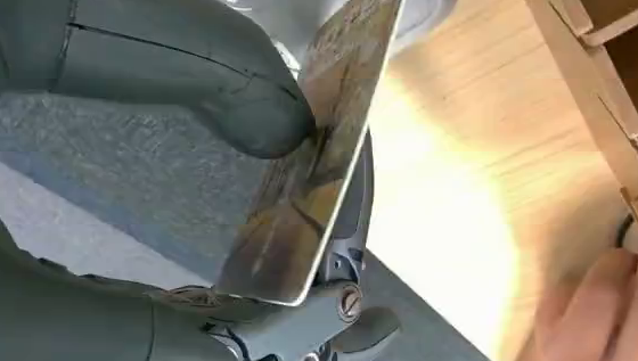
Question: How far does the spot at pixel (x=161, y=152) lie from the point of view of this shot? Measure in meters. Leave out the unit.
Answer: 1.25

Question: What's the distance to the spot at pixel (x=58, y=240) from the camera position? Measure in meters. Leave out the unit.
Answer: 1.53

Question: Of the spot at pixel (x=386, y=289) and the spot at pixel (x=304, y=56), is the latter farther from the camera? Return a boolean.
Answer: False

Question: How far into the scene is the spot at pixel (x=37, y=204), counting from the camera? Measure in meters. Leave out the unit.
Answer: 1.41

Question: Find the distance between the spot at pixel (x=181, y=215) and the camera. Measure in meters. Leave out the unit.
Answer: 1.44

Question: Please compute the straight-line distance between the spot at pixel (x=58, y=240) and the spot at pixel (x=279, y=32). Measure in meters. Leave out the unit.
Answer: 1.62

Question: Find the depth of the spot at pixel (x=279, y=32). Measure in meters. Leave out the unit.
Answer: 0.16

